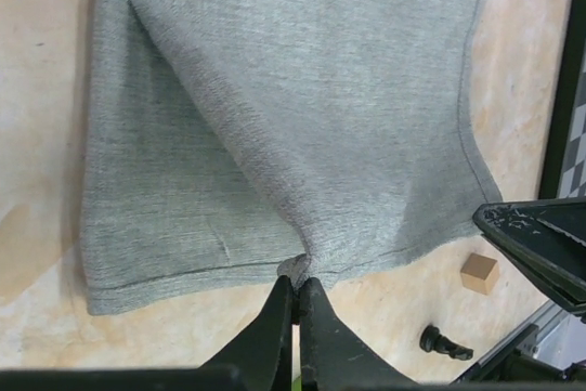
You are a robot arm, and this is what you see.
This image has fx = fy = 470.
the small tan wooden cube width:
3.2 centimeters
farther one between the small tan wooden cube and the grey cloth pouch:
the small tan wooden cube
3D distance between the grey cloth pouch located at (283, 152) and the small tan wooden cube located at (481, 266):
33.4 centimeters
